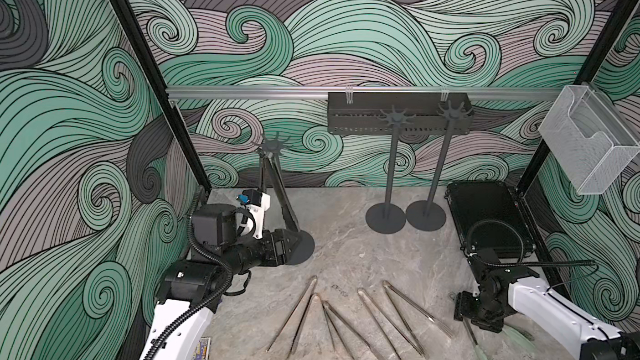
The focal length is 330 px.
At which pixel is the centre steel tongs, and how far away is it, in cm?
(341, 330), 89.6 cm
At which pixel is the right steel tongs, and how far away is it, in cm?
(363, 304), 94.2 cm
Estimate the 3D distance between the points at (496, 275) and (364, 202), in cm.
62.2
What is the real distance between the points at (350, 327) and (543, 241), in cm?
75.0
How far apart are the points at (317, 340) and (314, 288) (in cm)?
15.1
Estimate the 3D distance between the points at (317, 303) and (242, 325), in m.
0.213
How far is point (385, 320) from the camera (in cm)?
91.7
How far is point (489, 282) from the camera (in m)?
0.653
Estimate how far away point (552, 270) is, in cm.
106.5
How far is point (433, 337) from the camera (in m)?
0.882
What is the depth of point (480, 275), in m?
0.733
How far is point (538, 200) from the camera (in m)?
1.192
